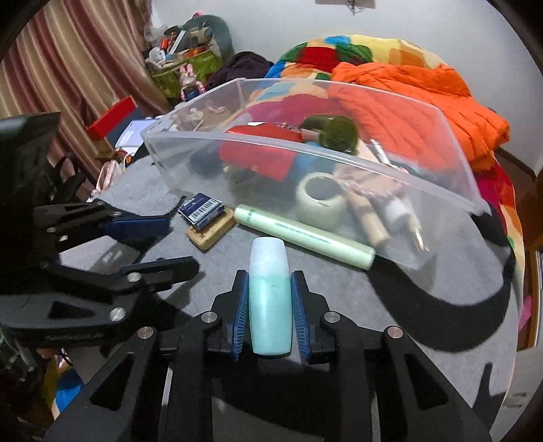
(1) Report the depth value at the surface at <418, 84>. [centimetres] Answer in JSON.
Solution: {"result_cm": 31.6}
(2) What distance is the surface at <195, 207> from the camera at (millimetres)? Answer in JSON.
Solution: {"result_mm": 166}
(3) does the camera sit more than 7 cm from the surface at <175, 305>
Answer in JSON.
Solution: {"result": true}
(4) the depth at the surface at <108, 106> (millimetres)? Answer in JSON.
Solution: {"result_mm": 1101}
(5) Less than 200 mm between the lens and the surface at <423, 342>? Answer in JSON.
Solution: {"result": true}
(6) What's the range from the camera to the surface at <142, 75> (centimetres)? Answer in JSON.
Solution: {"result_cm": 119.0}
